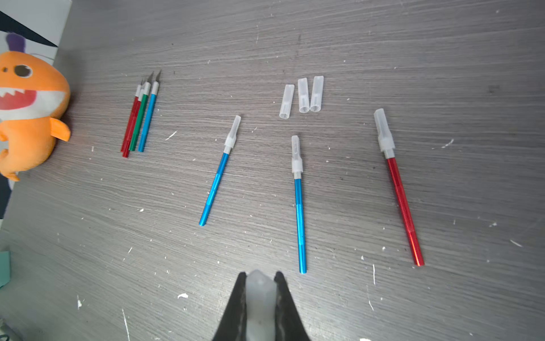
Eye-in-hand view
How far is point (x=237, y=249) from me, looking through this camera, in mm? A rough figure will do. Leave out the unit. 237
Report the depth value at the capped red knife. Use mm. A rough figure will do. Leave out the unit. 180
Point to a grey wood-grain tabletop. (x=412, y=45)
